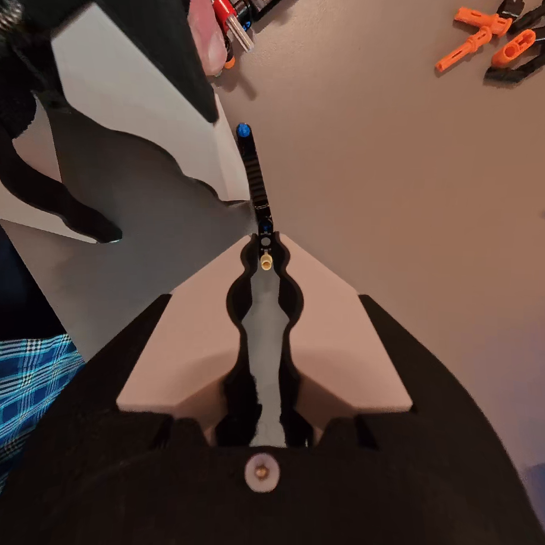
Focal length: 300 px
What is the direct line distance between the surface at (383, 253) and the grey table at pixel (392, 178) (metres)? 0.041 m
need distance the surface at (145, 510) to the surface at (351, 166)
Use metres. 0.161 m
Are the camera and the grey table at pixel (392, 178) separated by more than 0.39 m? Nope
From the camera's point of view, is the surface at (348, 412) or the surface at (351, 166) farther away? The surface at (351, 166)
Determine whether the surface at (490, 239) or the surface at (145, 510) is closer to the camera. The surface at (145, 510)
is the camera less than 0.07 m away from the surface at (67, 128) Nope
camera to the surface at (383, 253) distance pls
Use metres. 0.171 m
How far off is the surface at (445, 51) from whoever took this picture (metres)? 0.149 m
